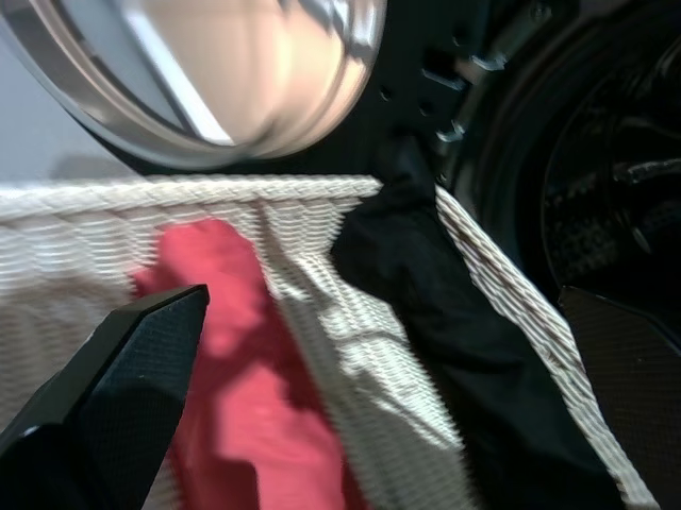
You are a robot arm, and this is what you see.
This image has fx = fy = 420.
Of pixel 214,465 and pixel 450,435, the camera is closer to pixel 214,465.
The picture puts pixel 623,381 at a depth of 0.086 meters.
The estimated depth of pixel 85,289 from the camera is 0.214 meters.
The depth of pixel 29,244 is 0.184 meters.
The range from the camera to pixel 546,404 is 0.262 meters.
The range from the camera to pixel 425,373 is 0.295 meters.
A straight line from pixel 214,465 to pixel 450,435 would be 0.164 meters long.
